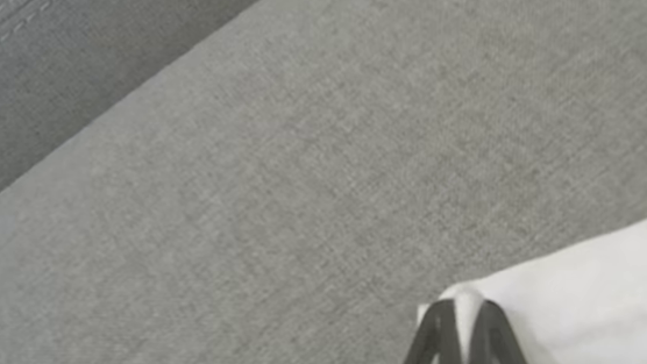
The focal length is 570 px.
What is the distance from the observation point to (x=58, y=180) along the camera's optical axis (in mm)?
183

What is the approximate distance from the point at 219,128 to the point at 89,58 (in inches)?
5.72

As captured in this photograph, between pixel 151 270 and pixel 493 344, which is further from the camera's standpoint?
pixel 151 270

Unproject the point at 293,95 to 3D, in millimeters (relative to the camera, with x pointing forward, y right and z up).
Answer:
(148, -6, 20)

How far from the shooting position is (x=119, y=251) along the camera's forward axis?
14.3 cm

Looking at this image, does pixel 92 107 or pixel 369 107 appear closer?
pixel 369 107

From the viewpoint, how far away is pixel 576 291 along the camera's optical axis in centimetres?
9.3

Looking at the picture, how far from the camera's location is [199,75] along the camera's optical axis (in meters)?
0.179

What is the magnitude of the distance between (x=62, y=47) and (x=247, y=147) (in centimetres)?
16.1

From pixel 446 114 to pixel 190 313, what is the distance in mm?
68

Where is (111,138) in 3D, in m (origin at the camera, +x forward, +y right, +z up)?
(0.183, -0.058, 0.011)

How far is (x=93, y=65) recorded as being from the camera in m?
0.276

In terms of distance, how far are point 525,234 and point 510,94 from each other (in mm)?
34

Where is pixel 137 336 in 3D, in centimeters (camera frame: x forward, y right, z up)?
(12.6, -3.8, -3.2)

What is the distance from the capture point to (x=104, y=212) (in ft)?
0.510

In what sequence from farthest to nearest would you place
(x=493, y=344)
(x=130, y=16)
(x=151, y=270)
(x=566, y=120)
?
(x=130, y=16) > (x=151, y=270) > (x=566, y=120) > (x=493, y=344)

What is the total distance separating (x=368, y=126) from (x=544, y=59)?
42 millimetres

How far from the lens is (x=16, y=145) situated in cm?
27.6

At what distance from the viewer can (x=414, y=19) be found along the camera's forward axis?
0.479 feet

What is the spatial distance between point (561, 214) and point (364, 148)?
0.046 m

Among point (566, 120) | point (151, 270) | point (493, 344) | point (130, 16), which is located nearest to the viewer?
point (493, 344)

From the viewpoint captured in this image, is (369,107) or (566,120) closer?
(566,120)

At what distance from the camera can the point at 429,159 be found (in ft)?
0.396
